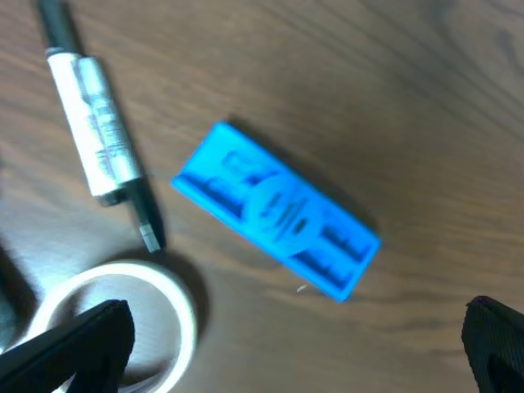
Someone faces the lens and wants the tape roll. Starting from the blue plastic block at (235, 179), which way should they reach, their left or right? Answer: right
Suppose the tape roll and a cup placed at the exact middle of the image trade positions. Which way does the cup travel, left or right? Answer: left
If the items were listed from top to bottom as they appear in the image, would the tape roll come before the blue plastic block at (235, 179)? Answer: no
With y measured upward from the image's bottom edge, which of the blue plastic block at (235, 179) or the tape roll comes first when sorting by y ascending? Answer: the tape roll
